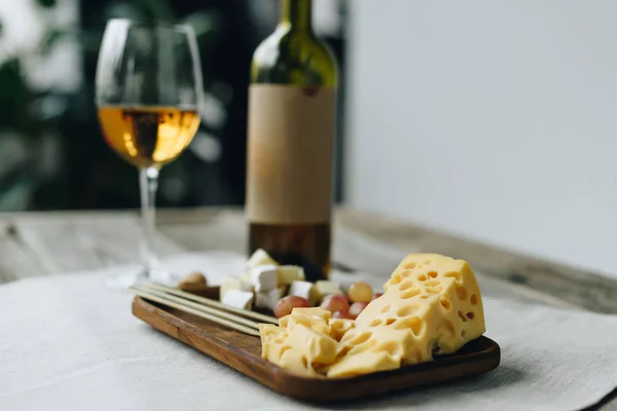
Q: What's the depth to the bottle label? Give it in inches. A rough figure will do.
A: Seen from the camera, the bottle label lies at a depth of 40 inches.
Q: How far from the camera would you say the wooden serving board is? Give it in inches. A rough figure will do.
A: The wooden serving board sits 27 inches from the camera.
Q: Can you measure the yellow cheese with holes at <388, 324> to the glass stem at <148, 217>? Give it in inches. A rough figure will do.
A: The yellow cheese with holes at <388, 324> and the glass stem at <148, 217> sit about 15 inches from each other.
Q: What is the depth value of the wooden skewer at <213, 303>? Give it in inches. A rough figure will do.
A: In this image, the depth of the wooden skewer at <213, 303> is roughly 34 inches.
